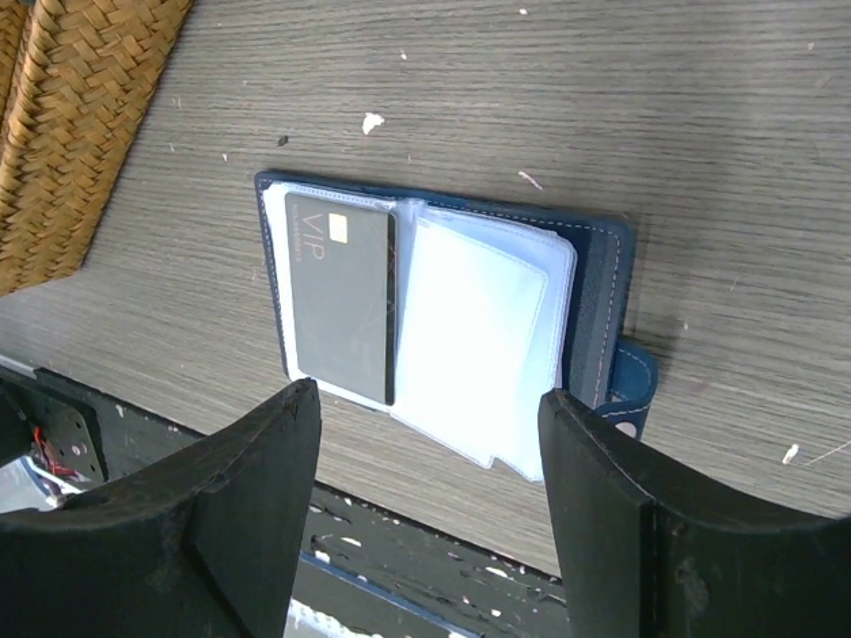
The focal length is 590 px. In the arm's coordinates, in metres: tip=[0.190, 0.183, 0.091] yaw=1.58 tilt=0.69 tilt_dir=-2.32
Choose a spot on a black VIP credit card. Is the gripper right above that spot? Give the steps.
Black VIP credit card: at (342, 257)
Where the gripper would land: (521, 315)
Offset right in the image ≈ -0.080 m
Offset up in the image ≈ 0.006 m
Image right, in the arm's axes = (cos(yaw), sin(yaw)) = (cos(1.58), sin(1.58)) = (-0.009, 1.000)
Image up, in the arm's axes = (-sin(yaw), cos(yaw)) = (-1.000, -0.009)
Move = offset right · image right + offset up · image up = -0.080 · (-0.009, 1.000) + 0.006 · (-1.000, -0.009) = (-0.005, -0.080) m
Target = tip + move = (0.190, 0.183) + (-0.005, -0.080) = (0.185, 0.103) m
Length of the move = √((-0.005)² + (-0.080)²) = 0.080 m
Lined up (within 0.02 m)? 0.080 ≥ 0.02, so no
